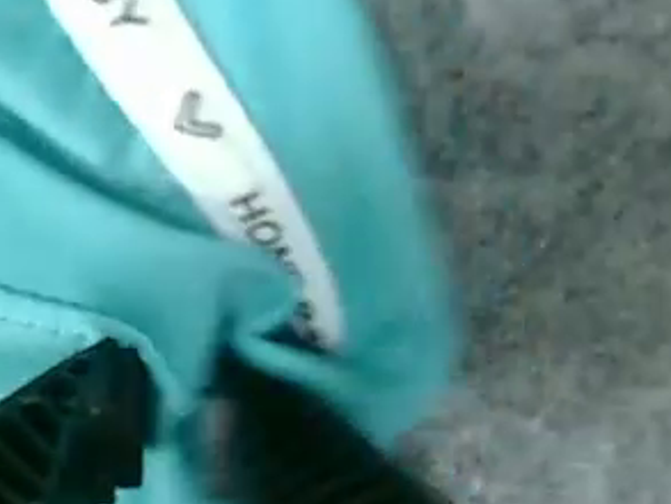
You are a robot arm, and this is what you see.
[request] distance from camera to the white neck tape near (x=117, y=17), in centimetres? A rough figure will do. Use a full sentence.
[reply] In camera coordinates, the white neck tape near (x=117, y=17) has a depth of 10 cm.
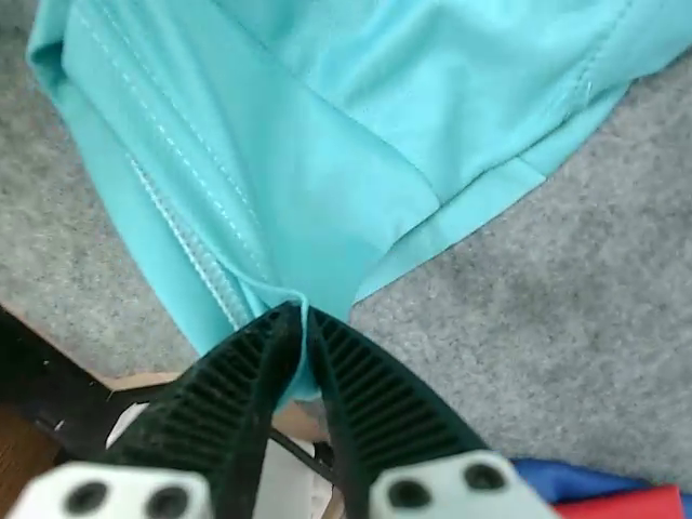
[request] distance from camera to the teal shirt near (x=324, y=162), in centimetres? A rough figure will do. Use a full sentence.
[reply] In camera coordinates, the teal shirt near (x=324, y=162) has a depth of 17 cm.
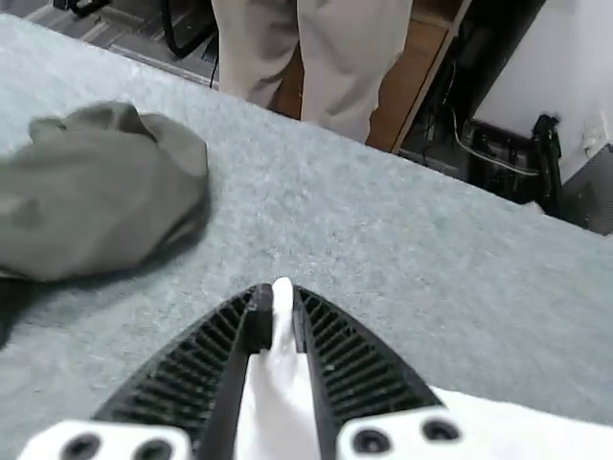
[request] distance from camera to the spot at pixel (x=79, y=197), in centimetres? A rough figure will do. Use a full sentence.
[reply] In camera coordinates, the spot at pixel (x=79, y=197) has a depth of 31 cm.
